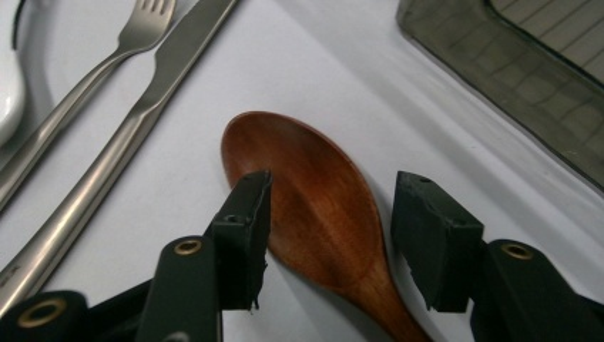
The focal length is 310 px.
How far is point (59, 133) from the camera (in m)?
0.134
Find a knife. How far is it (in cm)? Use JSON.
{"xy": [26, 274], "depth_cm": 10.7}
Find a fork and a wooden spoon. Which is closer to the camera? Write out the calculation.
Fork: pixel (147, 24), depth ~ 15.3 cm
Wooden spoon: pixel (314, 175), depth ~ 9.6 cm
Comparison: 9.6 < 15.3
Answer: wooden spoon
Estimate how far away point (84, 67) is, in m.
0.149
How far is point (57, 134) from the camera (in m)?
0.134
